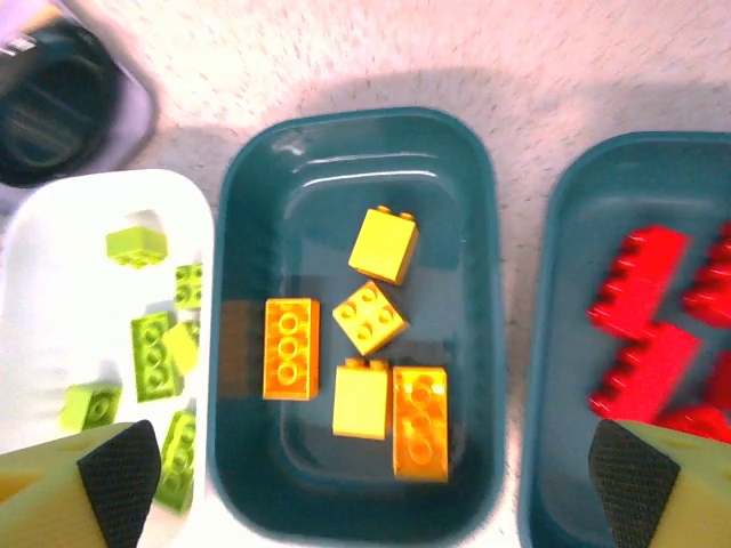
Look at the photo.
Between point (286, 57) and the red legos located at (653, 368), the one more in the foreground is the red legos located at (653, 368).
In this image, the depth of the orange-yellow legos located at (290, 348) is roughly 0.30 meters.
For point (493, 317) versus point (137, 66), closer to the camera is point (493, 317).
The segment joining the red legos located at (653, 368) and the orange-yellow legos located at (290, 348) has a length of 0.21 meters.
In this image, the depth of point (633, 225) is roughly 0.28 meters.
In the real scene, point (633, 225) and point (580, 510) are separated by 0.18 meters, point to point.
